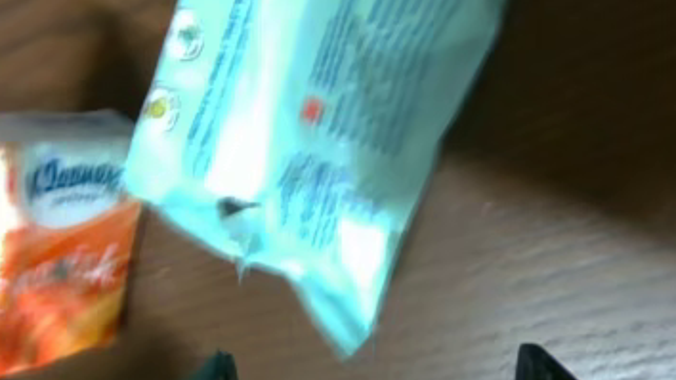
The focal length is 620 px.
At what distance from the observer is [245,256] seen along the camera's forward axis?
6.39 inches

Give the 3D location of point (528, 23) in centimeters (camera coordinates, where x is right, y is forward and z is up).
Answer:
(4.3, 13.6, 3.7)

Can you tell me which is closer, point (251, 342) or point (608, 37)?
point (608, 37)

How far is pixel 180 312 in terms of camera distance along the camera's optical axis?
19.7 centimetres

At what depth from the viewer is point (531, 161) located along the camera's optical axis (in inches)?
5.51

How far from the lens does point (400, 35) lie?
0.423ft

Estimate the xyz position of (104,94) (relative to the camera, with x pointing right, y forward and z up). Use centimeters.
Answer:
(-7.4, 20.0, 3.0)

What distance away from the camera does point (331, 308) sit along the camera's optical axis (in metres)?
0.15

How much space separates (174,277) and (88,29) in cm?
8.4

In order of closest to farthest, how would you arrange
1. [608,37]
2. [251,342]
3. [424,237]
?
1. [608,37]
2. [424,237]
3. [251,342]

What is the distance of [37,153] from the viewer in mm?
154

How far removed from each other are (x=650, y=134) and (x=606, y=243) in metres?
0.03

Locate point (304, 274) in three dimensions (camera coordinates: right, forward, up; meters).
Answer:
(-0.008, 0.154, -0.021)

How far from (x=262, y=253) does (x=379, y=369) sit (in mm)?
45

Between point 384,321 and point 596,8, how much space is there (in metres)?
0.09

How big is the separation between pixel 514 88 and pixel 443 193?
0.099 ft

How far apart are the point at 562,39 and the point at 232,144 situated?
3.12 inches

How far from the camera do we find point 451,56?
13.2 centimetres

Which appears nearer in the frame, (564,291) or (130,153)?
(564,291)

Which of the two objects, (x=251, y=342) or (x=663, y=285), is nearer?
(x=663, y=285)

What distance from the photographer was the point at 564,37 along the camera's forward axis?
5.23 inches

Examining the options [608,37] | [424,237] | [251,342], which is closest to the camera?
[608,37]

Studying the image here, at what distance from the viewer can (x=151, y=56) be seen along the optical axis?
18.9 cm
